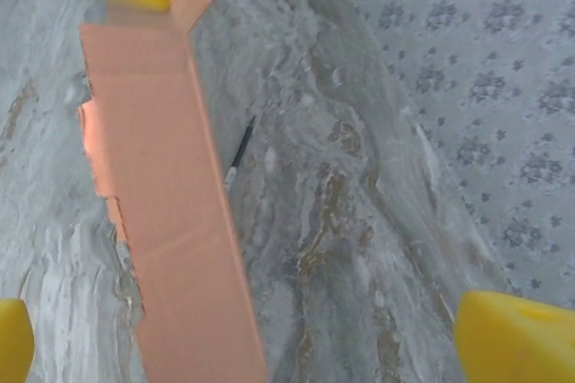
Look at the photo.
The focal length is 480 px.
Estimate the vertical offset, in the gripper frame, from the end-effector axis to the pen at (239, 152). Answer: down 16.5 centimeters
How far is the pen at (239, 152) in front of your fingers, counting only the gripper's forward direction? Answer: approximately 39.6 centimeters
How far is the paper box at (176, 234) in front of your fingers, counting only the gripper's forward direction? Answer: approximately 2.3 centimeters
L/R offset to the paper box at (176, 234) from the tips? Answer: left 1.6 centimeters
